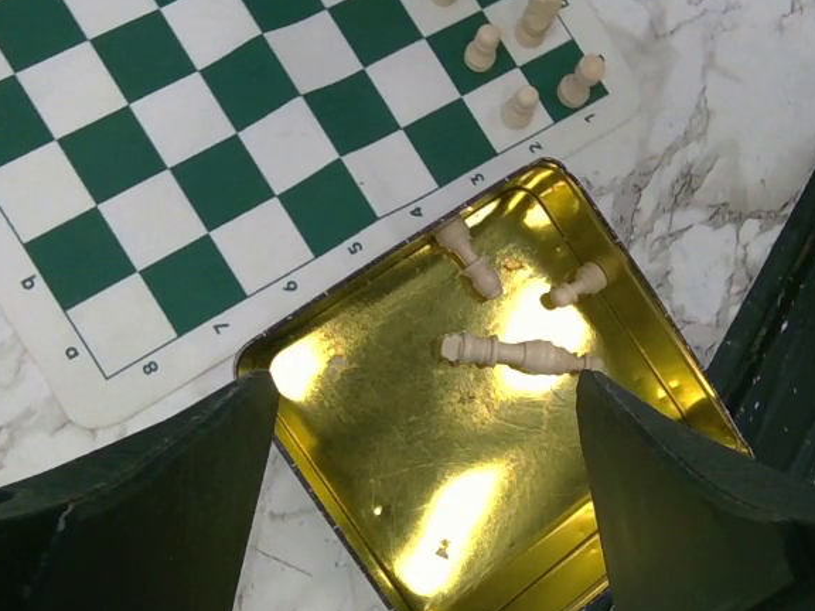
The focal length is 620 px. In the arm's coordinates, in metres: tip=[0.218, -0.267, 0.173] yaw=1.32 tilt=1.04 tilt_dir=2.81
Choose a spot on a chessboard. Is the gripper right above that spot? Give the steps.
Chessboard: pixel (191, 129)
Where the gripper would land: (391, 396)
Offset right in the image ≈ -0.099 m
Offset up in the image ≈ 0.129 m
Image right, in the arm's axes = (cos(yaw), sin(yaw)) = (cos(1.32), sin(1.32)) = (0.248, 0.969)
Image up, in the arm's axes = (-sin(yaw), cos(yaw)) = (-0.969, 0.248)
Move = offset right · image right + offset up · image up = -0.099 · (0.248, 0.969) + 0.129 · (-0.969, 0.248) = (-0.150, -0.064) m
Target = tip + move = (0.218, -0.267) + (-0.150, -0.064) = (0.068, -0.331) m
Distance to move = √((-0.150)² + (-0.064)²) = 0.163 m
Lined up (within 0.02 m)? 0.163 ≥ 0.02, so no
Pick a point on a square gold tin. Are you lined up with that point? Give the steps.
Square gold tin: pixel (429, 444)
Where the gripper would land: (391, 396)
Offset right in the image ≈ 0.019 m
Offset up in the image ≈ -0.024 m
Image right, in the arm's axes = (cos(yaw), sin(yaw)) = (cos(1.32), sin(1.32)) = (0.248, 0.969)
Image up, in the arm's axes = (-sin(yaw), cos(yaw)) = (-0.969, 0.248)
Move = offset right · image right + offset up · image up = 0.019 · (0.248, 0.969) + (-0.024) · (-0.969, 0.248) = (0.028, 0.012) m
Target = tip + move = (0.218, -0.267) + (0.028, 0.012) = (0.246, -0.255) m
Distance to move = √(0.028² + 0.012²) = 0.030 m
Lined up (within 0.02 m)? 0.030 ≥ 0.02, so no
